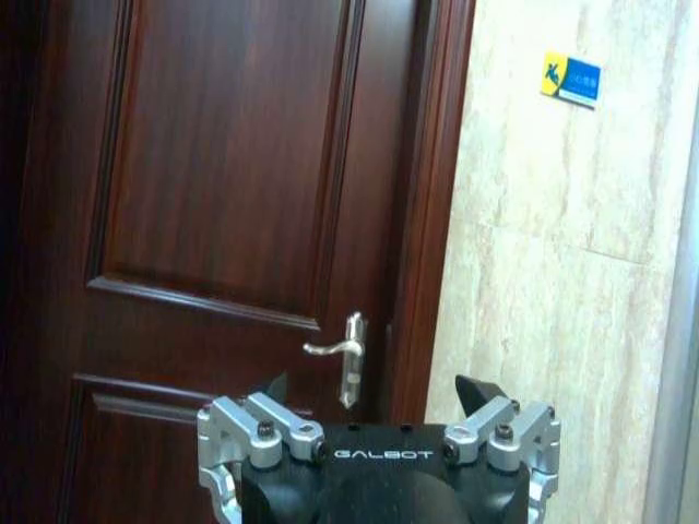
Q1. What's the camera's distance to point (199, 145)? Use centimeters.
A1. Point (199, 145) appears at a camera distance of 67.3 centimeters.

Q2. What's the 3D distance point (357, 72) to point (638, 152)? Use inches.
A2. The segment joining point (357, 72) and point (638, 152) has a length of 22.6 inches.

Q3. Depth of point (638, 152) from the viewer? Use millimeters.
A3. Measured from the camera, point (638, 152) is 702 millimeters away.

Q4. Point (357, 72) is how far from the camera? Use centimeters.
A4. The distance from the camera to point (357, 72) is 71.4 centimeters.

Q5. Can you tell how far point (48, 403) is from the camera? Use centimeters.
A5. In this image, the depth of point (48, 403) is roughly 63.6 centimeters.

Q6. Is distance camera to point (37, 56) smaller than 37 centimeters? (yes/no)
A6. No

